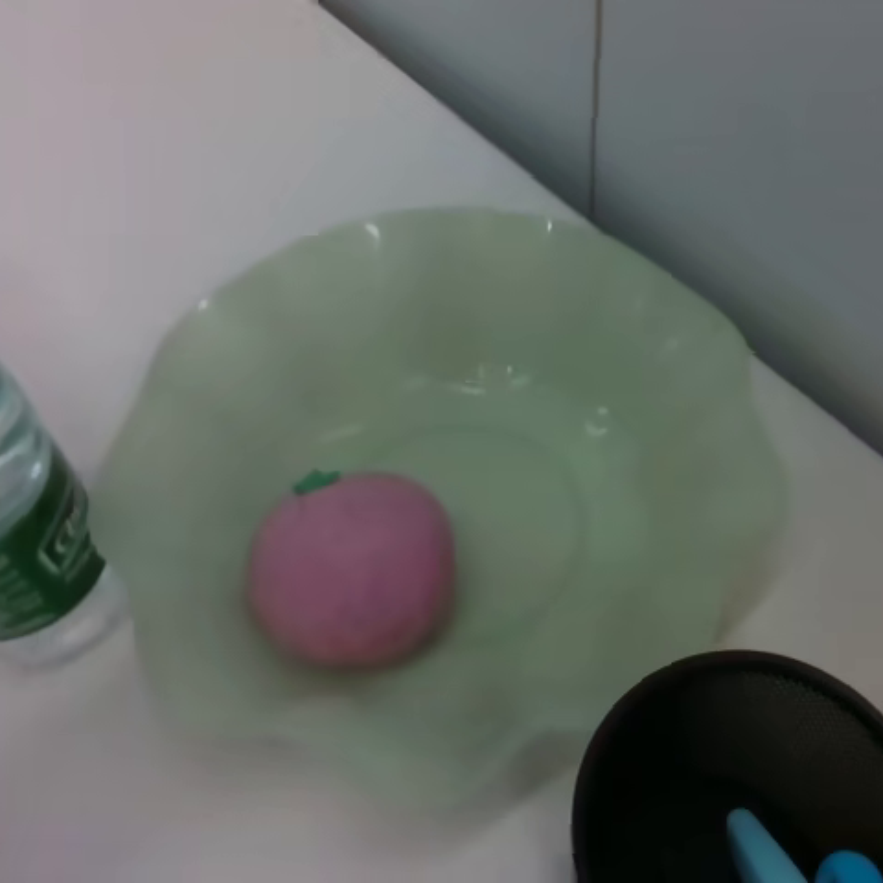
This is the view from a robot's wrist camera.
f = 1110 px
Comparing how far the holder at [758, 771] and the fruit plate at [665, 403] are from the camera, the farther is the fruit plate.
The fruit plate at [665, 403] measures 20.9 centimetres across.
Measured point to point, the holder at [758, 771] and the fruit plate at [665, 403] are 15.2 centimetres apart.
